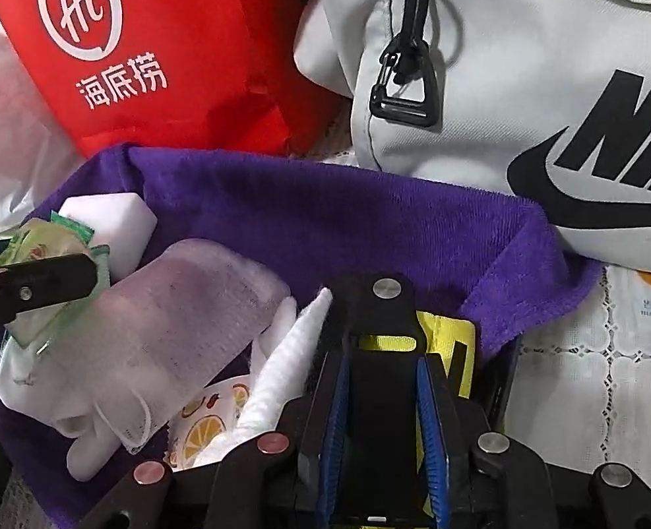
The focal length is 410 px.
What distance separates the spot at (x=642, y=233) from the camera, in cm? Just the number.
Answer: 12.7
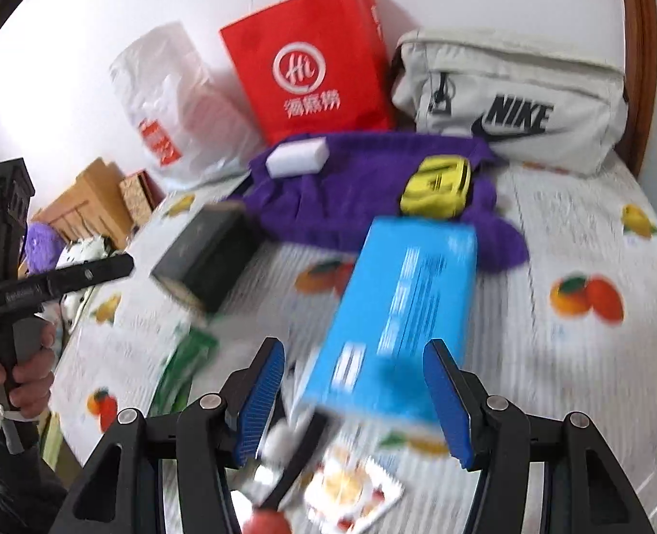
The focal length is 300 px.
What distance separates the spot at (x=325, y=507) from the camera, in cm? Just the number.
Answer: 15.8
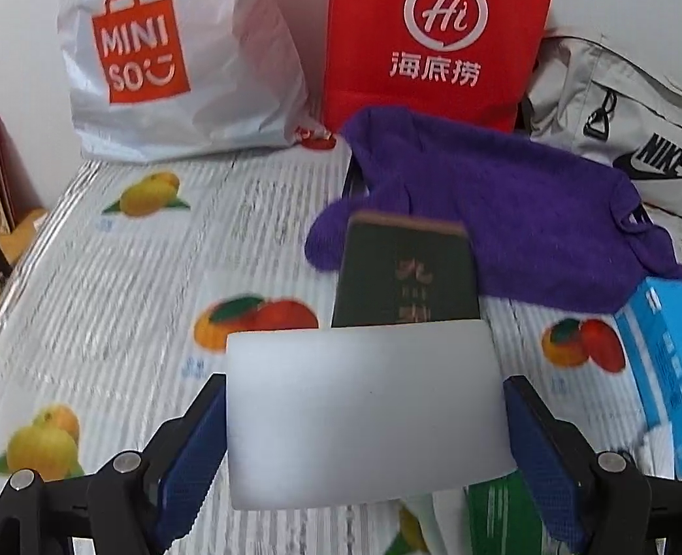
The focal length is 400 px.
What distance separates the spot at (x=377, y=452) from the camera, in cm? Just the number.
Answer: 9.8
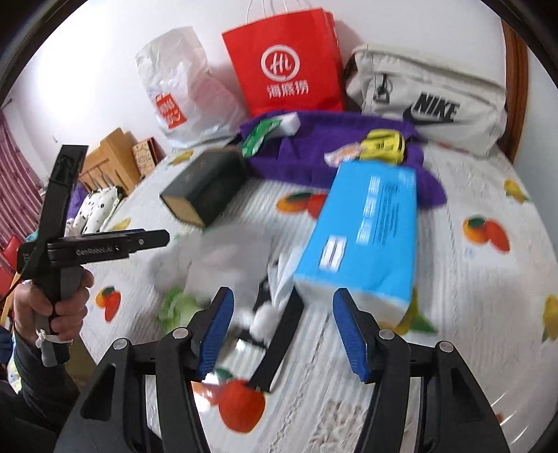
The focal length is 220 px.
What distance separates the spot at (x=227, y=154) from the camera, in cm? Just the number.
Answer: 29.2
